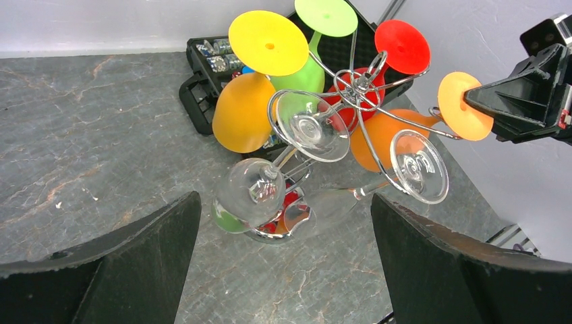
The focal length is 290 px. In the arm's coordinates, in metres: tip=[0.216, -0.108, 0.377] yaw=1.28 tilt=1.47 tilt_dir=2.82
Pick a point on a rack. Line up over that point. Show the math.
Rack: at (360, 84)
Going straight down, the gripper lands at: (211, 302)
Gap right in the picture ≈ 0.091 m
Gap up in the picture ≈ 0.161 m
Picture right, in the arm's axes = (cos(yaw), sin(yaw)) = (cos(1.28), sin(1.28)) = (0.287, 0.958)
Picture up, in the arm's axes = (-sin(yaw), cos(yaw)) = (-0.958, 0.287)
Move = gap right × picture right + gap up × picture up = 0.091 × (0.287, 0.958) + 0.161 × (-0.958, 0.287) = (-0.128, 0.133) m
Target = tip + move = (0.216, -0.108) + (-0.128, 0.133) = (0.088, 0.025) m
Distance to move = √((-0.128)² + 0.133²) = 0.185 m
Lined up to begin with (within 0.02 m)? 0.185 ≥ 0.02, so no
